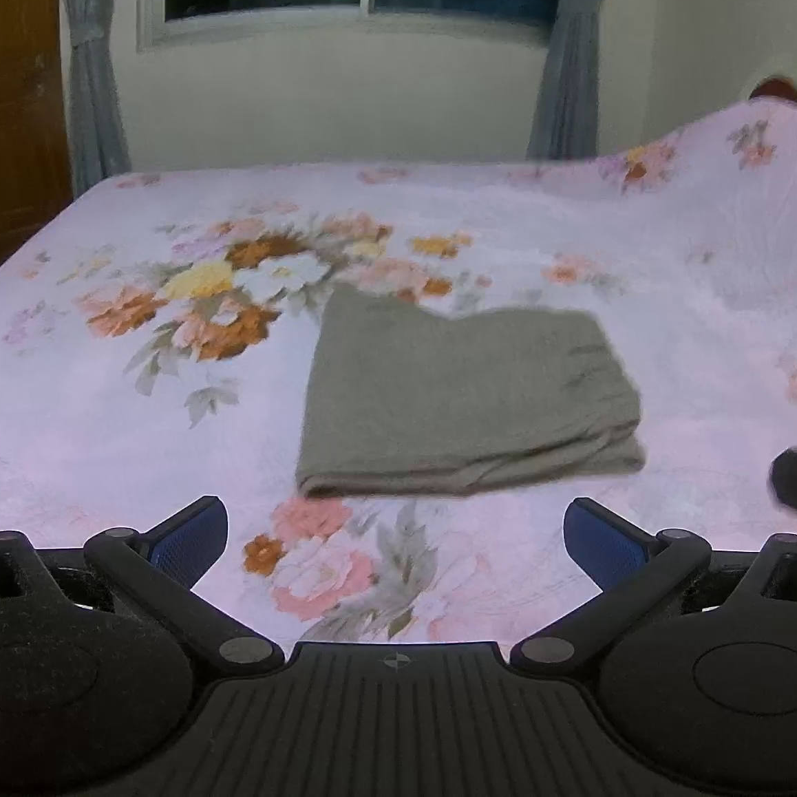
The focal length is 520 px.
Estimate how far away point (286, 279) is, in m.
0.676
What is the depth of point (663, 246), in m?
0.785
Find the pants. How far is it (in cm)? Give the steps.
Position in the image: (463, 402)
Opposite edges: (305, 392), (636, 389)
Apparent size = sqrt((636 - 305)**2 + (392 - 389)**2) = 331 px
Actual size ~ 29.2 cm
Distance = focal length * actual size / apparent size = 520 * 29.2 / 331 = 45.9 cm
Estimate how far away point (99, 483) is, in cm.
38.1
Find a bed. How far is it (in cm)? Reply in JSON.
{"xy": [54, 453], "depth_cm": 40.1}
